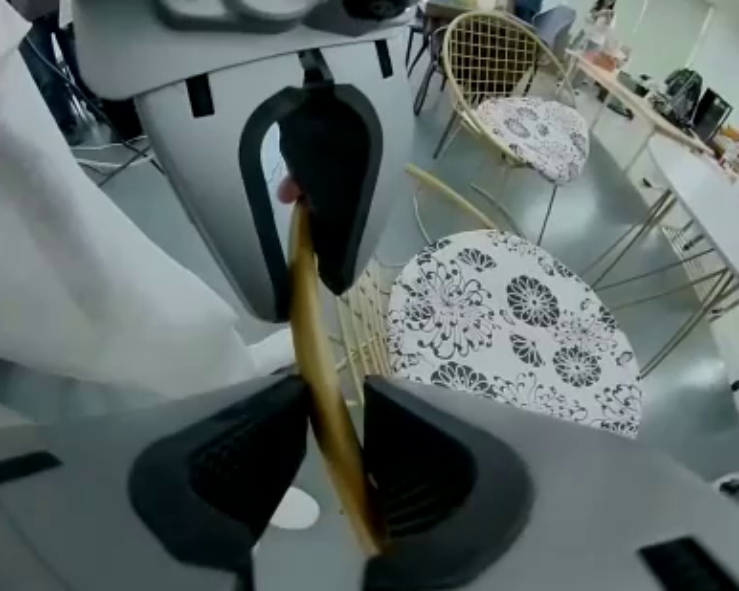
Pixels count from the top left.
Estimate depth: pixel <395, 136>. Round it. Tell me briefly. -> Estimated at 5 inches.
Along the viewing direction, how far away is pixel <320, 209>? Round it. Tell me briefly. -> The camera is 5 inches from pixel <320, 209>.
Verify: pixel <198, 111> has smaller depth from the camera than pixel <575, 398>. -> Yes.
